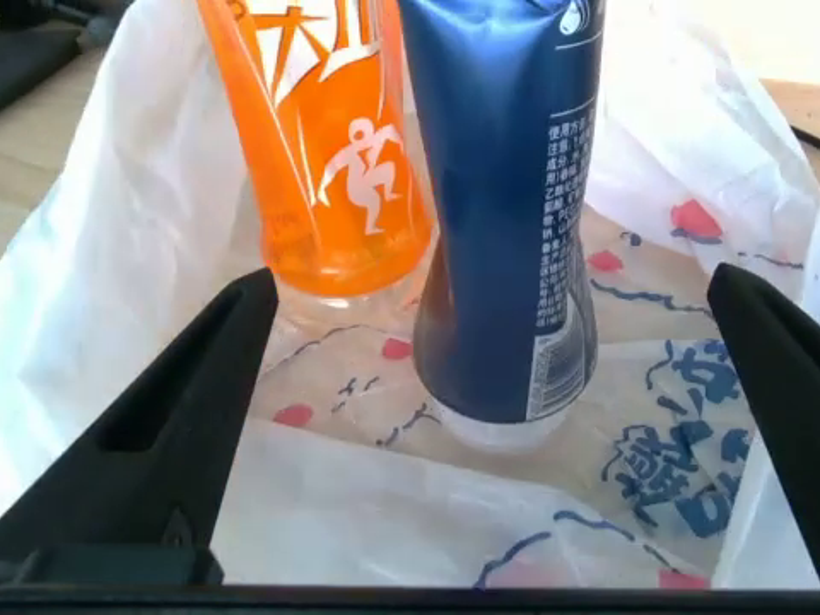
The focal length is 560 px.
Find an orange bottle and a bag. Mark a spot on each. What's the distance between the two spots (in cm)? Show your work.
Orange bottle: pixel (308, 52), depth ≈ 15.4 cm
Bag: pixel (638, 504), depth ≈ 15.8 cm
Difference in the image plane ≈ 15.6 cm
Depth difference = 15.8 - 15.4 = 0.4 cm
Total distance = √(difference in the image plane² + depth difference²) = √(15.6² + 0.4²) = 15.6 cm
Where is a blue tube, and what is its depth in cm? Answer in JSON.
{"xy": [504, 53], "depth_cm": 7.8}
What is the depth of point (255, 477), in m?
0.16
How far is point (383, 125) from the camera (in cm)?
17.8
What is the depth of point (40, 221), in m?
0.14
